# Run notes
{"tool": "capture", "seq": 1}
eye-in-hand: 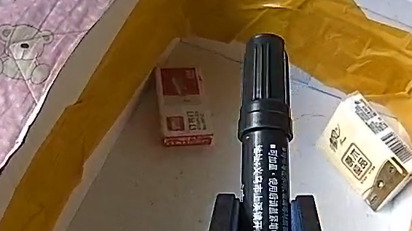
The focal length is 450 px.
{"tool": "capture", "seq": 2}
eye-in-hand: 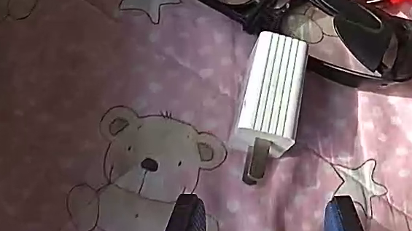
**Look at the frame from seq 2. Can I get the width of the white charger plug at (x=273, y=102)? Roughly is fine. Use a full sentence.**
The white charger plug at (x=273, y=102) has a width of 0.02 m.

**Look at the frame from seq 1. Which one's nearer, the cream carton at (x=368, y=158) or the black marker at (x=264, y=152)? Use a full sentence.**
Comparing how far the cream carton at (x=368, y=158) and the black marker at (x=264, y=152) are from the camera, the nearer is the black marker.

